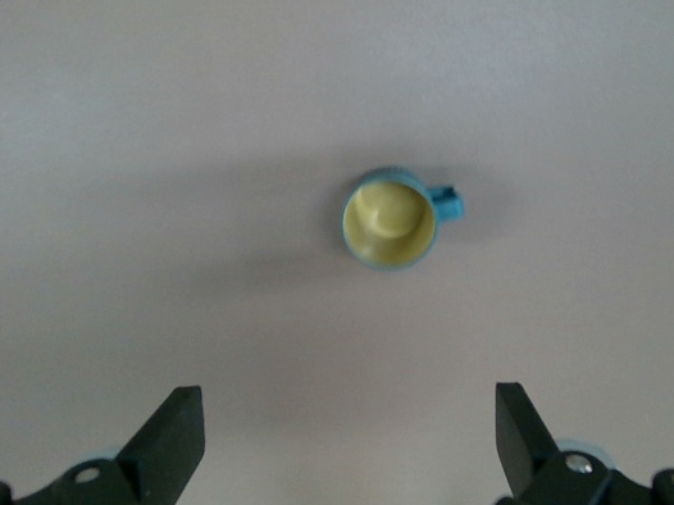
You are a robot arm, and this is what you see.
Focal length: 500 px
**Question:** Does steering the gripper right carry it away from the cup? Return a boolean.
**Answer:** False

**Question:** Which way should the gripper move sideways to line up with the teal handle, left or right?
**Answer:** Right

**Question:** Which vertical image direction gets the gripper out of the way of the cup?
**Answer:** Down

